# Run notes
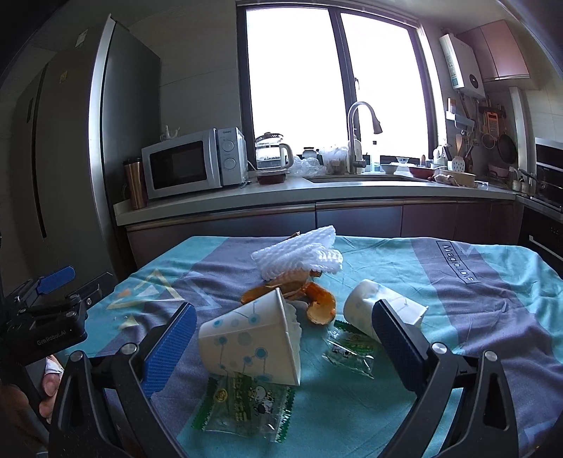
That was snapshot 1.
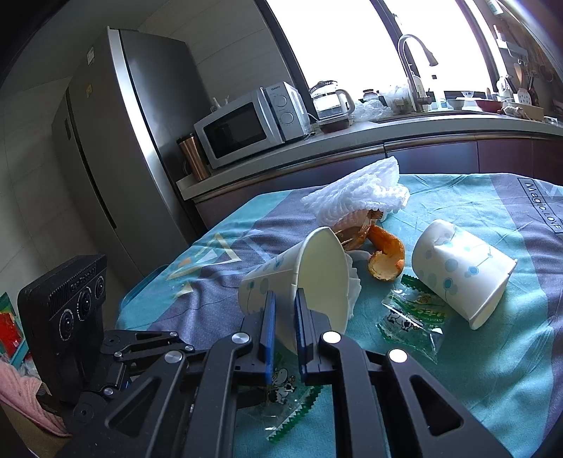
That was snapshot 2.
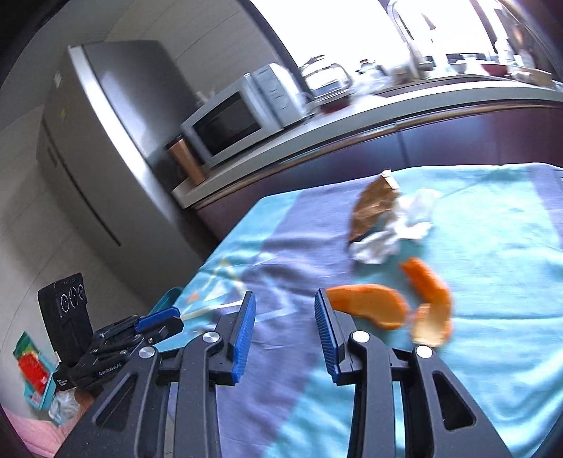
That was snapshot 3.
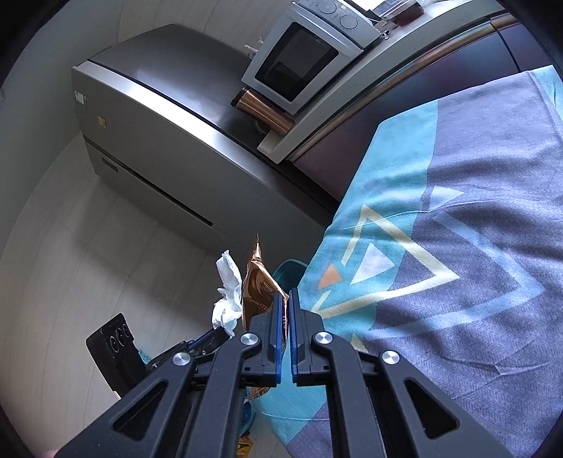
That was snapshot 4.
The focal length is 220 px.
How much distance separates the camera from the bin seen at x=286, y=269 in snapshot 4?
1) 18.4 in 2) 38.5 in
1) 18.4 in
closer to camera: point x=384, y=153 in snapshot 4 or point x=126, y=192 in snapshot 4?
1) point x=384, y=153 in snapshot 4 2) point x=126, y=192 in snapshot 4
1) point x=384, y=153 in snapshot 4
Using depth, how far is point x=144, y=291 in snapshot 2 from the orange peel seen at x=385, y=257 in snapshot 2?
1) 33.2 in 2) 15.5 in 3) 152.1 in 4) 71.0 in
2) 15.5 in
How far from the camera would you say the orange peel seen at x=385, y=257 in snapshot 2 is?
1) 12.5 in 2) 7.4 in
2) 7.4 in
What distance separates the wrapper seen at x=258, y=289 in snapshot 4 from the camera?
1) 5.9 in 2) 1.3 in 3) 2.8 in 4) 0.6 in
1) 5.9 in
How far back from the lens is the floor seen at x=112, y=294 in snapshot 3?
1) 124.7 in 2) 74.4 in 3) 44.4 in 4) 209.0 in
3) 44.4 in
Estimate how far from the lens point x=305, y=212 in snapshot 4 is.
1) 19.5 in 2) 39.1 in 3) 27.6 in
3) 27.6 in
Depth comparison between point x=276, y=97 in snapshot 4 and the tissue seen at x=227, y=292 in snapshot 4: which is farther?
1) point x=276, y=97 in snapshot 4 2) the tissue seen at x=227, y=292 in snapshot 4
1) point x=276, y=97 in snapshot 4
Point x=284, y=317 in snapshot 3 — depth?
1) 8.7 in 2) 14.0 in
1) 8.7 in
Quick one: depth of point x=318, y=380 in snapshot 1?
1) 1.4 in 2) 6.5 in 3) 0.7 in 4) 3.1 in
2) 6.5 in
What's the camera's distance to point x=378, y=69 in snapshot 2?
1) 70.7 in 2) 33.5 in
2) 33.5 in
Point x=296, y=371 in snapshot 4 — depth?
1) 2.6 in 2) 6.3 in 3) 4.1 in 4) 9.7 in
1) 2.6 in
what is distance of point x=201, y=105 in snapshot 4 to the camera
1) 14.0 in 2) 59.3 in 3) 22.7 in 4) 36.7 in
3) 22.7 in
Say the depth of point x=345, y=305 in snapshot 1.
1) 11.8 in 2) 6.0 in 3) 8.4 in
3) 8.4 in
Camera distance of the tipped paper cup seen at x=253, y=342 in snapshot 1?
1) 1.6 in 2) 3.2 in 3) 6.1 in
3) 6.1 in
